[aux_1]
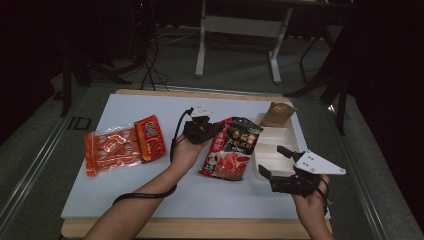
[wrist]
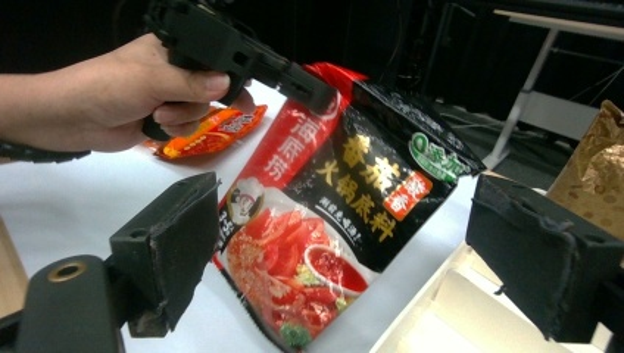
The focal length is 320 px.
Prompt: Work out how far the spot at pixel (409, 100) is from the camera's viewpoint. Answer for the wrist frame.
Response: Depth: 233 mm.

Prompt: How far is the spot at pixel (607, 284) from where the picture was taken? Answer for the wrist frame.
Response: The spot at pixel (607, 284) sits about 62 mm away.

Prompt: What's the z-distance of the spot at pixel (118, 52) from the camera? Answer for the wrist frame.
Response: 228 mm or so.

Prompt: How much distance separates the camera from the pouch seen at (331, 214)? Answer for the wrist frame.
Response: I'd estimate 232 mm.

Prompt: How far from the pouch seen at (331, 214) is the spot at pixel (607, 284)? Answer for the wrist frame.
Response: 175 mm or so.

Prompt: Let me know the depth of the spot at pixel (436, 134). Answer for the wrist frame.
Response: The spot at pixel (436, 134) sits about 207 mm away.

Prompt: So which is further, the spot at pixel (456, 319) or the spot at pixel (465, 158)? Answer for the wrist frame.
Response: Probably the spot at pixel (456, 319).

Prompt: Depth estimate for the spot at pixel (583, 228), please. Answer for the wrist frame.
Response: 65 mm, roughly.

